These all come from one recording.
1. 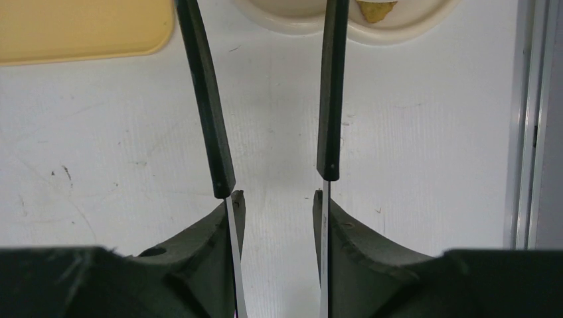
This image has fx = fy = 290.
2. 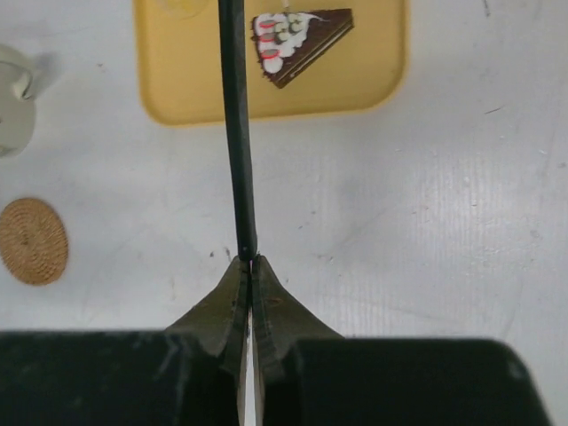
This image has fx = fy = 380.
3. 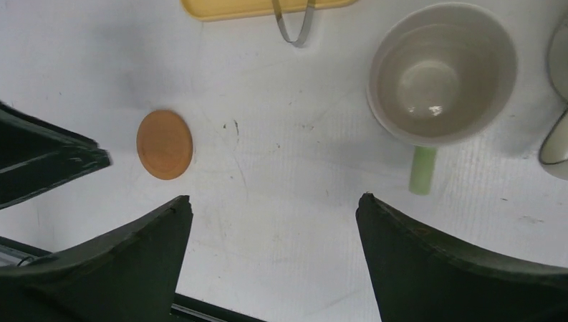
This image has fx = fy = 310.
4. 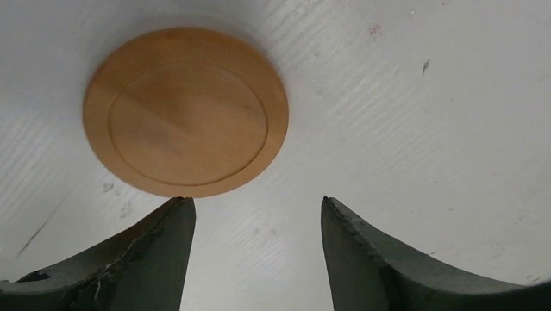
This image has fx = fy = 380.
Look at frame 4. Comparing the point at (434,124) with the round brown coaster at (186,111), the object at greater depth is the point at (434,124).
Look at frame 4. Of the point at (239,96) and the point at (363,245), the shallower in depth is the point at (363,245).
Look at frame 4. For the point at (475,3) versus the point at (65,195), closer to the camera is the point at (475,3).
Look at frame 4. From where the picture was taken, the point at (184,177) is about 19 cm away.
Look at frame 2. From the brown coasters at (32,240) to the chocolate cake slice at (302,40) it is 34 cm.
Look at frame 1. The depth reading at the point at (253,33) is 29 cm.
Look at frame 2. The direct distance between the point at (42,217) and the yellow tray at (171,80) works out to 20 cm.
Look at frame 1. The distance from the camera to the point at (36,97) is 30 cm.
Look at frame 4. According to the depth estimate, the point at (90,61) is 15 cm from the camera.
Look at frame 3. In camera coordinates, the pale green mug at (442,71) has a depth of 27 cm.
